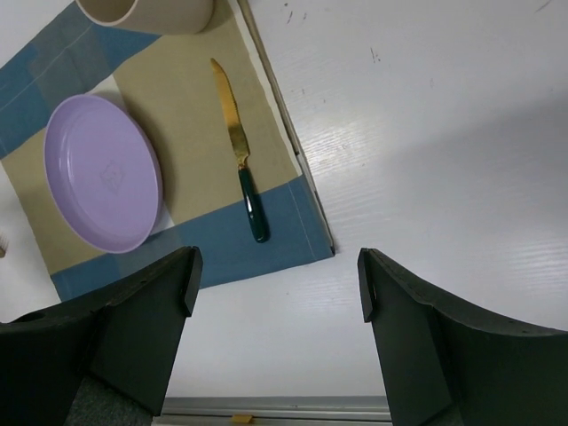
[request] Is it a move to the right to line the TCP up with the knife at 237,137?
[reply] No.
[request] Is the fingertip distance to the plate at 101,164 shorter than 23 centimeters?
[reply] No.
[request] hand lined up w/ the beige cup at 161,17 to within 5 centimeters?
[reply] No.
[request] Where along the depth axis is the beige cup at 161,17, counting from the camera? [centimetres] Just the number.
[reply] 28.7
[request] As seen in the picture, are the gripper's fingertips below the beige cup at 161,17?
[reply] Yes.
